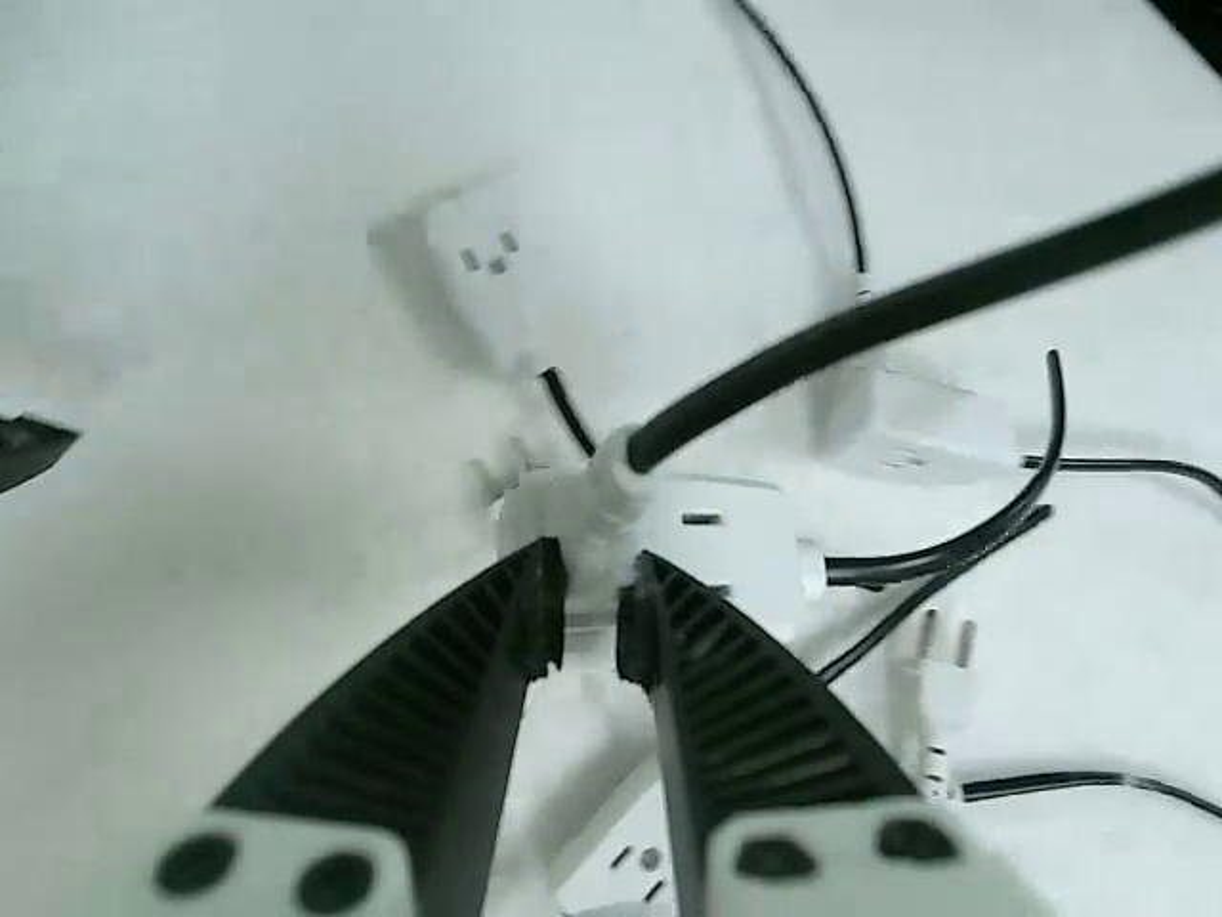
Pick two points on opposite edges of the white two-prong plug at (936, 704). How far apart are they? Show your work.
Actual size ≈ 1.7 cm
Edges: (915, 704), (972, 704)
Apparent size = 972 − 915 = 57 px
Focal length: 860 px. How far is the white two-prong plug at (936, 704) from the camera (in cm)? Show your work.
Distance from the camera = focal length × actual size / apparent size = 860 × 1.7 / 57 = 25.6 cm
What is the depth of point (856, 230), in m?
0.270
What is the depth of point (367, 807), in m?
0.082
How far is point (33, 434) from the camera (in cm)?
17.6
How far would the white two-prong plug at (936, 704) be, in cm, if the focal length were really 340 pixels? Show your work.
Distance from the camera = focal length × actual size / apparent size = 340 × 1.7 / 57 = 10.1 cm
